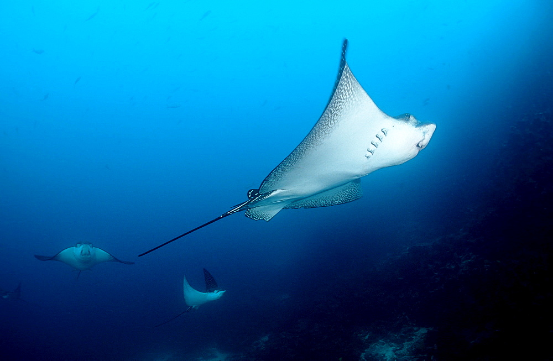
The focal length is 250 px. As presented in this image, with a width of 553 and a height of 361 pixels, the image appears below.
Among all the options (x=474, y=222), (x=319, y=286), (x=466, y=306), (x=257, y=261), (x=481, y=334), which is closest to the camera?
(x=481, y=334)

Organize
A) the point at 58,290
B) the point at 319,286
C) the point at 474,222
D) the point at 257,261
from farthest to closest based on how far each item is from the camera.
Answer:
the point at 58,290, the point at 257,261, the point at 319,286, the point at 474,222

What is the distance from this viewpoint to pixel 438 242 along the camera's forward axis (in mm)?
7176

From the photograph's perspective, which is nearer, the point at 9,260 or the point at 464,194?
the point at 464,194

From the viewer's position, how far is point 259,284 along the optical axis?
13531mm

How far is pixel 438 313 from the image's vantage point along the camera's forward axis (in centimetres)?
458

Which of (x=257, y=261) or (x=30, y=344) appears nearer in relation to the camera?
(x=30, y=344)

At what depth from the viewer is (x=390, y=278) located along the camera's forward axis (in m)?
6.78

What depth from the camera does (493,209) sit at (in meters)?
6.70

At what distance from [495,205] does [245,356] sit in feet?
25.5

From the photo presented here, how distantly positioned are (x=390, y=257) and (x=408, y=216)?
5.30 metres

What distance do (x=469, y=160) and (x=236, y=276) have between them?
621 inches

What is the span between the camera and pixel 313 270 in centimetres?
1133

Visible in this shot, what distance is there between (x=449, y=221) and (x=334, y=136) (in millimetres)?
7761

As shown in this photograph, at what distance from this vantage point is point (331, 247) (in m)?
13.6

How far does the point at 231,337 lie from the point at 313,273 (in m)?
4.32

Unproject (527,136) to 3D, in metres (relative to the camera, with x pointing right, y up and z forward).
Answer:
(8.32, 1.47, 8.26)

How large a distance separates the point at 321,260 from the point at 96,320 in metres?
14.6

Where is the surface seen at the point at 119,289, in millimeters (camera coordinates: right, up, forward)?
(-15991, -11129, 25312)

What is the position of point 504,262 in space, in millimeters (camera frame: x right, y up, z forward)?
(4219, -1517, 4617)

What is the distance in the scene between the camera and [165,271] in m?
30.2

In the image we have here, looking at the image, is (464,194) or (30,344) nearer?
(464,194)

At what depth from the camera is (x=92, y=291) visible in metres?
25.8
